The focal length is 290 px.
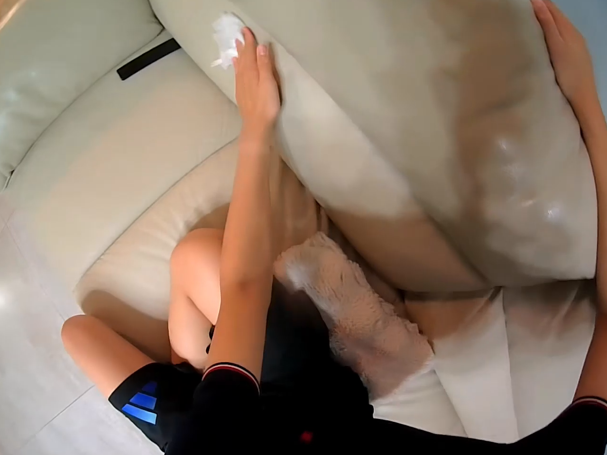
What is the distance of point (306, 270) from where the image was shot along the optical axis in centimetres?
49.5

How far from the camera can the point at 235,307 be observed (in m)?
0.357

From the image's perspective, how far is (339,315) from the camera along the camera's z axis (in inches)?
20.09

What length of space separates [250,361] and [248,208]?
0.206m

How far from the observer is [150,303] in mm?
503

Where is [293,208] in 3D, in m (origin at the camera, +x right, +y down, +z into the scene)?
(-0.019, -0.037, 0.572)

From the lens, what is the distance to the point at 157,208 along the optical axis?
0.520m

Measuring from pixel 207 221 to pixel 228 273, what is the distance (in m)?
0.179

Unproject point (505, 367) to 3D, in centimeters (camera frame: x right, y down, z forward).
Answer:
(42.5, 26.3, 43.7)

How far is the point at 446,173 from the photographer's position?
0.289 meters

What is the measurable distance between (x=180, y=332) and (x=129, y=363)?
0.118 m

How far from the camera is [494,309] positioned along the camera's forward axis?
0.441m

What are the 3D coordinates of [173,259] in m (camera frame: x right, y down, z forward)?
(-0.224, 0.053, 0.470)

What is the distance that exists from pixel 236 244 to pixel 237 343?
0.442 feet

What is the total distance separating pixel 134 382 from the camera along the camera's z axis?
1.327ft

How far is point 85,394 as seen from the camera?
2.727 ft

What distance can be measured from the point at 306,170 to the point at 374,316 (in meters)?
0.287
